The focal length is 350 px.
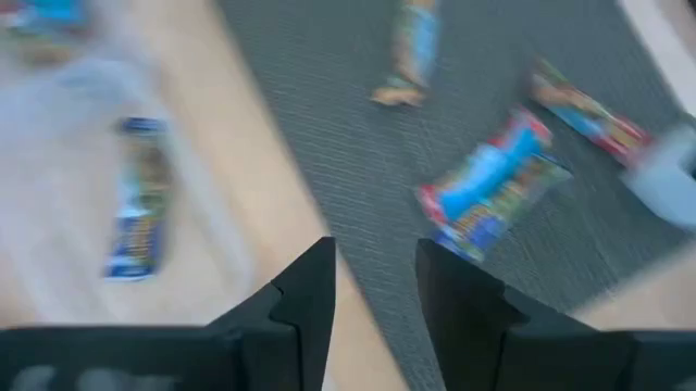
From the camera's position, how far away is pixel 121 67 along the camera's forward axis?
1.039 feet

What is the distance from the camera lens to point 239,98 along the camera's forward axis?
31.9 cm

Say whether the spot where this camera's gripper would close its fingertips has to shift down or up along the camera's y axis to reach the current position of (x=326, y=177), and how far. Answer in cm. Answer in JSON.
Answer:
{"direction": "up", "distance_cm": 3.5}

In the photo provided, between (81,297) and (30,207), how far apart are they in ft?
0.293

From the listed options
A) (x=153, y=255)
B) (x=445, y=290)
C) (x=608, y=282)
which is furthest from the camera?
(x=608, y=282)

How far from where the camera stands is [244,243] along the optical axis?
30.8 centimetres

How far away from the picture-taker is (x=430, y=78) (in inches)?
12.88

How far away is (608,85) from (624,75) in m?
0.020

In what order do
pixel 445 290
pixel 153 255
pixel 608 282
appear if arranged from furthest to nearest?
pixel 608 282 → pixel 153 255 → pixel 445 290

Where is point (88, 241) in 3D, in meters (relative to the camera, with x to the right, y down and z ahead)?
(-0.223, 0.040, 0.302)

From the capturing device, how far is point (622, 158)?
0.319 meters

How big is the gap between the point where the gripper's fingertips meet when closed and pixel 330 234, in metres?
0.205

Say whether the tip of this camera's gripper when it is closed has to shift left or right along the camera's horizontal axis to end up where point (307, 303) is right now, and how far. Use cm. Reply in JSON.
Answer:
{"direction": "left", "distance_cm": 1.8}

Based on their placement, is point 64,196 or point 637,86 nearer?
point 64,196

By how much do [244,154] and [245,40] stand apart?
0.107m

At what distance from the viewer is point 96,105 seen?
313 mm

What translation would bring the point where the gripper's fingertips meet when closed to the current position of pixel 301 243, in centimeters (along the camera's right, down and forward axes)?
(-5.0, 2.4, 20.1)

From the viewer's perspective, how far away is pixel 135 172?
286mm

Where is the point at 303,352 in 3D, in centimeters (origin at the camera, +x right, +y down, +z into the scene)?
(-0.7, 2.7, 6.0)

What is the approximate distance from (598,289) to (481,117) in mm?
188

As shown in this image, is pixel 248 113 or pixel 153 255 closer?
pixel 153 255

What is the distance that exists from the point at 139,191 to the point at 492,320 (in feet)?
0.963

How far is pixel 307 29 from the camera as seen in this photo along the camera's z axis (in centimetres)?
32.7

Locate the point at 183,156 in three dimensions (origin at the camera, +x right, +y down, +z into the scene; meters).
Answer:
(-0.146, -0.035, 0.313)

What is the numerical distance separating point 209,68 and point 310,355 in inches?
12.45

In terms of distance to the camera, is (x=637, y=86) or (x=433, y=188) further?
(x=637, y=86)

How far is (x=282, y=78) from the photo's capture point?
0.322 metres
